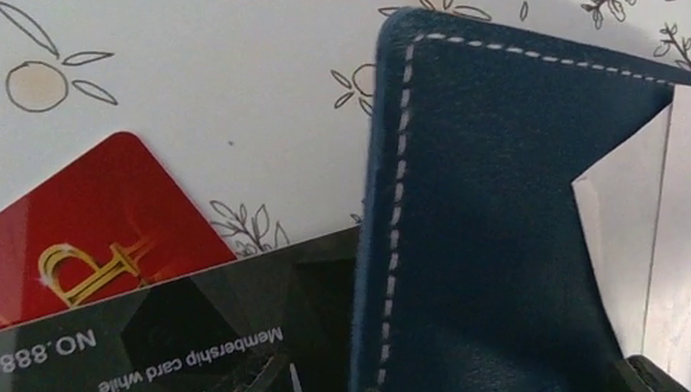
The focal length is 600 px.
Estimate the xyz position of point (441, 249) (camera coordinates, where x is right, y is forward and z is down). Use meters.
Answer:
(0.013, 0.078, 0.007)

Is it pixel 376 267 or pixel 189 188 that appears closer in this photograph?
pixel 376 267

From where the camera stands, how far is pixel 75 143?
0.334 feet

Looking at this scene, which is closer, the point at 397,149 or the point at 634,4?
the point at 397,149

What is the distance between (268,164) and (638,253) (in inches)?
2.46

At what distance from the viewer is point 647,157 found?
0.087m

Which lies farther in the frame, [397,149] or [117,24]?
[117,24]

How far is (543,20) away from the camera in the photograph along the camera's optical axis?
105 millimetres

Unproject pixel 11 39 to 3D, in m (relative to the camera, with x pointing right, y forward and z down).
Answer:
(-0.050, 0.099, -0.024)

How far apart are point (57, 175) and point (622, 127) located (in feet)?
0.288

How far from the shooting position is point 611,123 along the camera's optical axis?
8.3 centimetres

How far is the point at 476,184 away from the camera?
7.8cm

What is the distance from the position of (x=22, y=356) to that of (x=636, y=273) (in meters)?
0.097

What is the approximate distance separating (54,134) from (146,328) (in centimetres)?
3.4

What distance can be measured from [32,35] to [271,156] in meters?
0.040

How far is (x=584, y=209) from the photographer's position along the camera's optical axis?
0.277 ft

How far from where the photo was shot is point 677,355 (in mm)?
98

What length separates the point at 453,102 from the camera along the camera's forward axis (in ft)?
0.245

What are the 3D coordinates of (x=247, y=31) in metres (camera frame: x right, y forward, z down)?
(-0.016, 0.102, -0.027)

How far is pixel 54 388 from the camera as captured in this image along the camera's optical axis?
103 mm

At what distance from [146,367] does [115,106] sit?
0.042m
